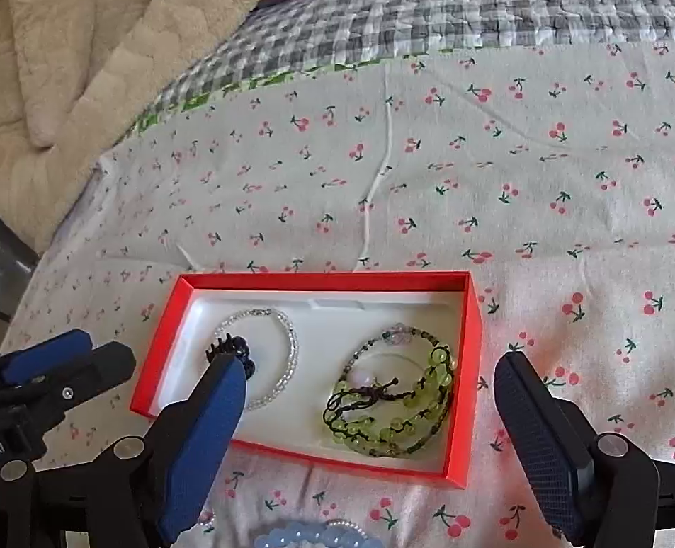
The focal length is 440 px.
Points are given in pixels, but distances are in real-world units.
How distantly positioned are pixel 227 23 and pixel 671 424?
60.8cm

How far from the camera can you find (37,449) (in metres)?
0.12

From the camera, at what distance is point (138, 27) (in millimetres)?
537

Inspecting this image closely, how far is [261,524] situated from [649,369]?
8.74 inches

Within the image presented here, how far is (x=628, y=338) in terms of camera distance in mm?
184

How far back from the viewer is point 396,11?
36.5 cm

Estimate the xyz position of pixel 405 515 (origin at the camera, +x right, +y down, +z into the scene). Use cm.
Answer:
(3.1, 12.1, 19.2)

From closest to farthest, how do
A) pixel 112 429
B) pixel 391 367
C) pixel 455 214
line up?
pixel 391 367 → pixel 455 214 → pixel 112 429

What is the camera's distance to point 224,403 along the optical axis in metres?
0.10

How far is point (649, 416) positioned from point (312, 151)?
313 millimetres

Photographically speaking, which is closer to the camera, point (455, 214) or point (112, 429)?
point (455, 214)

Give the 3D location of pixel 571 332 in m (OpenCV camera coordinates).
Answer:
(0.120, 0.032, 0.201)

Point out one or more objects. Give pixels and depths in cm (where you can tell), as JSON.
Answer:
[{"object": "black hair clip", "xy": [228, 350]}, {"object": "red box", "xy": [458, 429], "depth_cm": 16.2}, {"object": "green bead bracelet", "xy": [390, 408]}, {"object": "clear bead bracelet", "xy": [292, 350]}]

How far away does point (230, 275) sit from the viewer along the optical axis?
0.815ft

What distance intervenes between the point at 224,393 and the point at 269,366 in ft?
0.43

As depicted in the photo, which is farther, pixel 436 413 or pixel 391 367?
pixel 391 367

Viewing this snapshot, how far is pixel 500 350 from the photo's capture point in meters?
0.22

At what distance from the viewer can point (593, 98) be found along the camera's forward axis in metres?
0.26
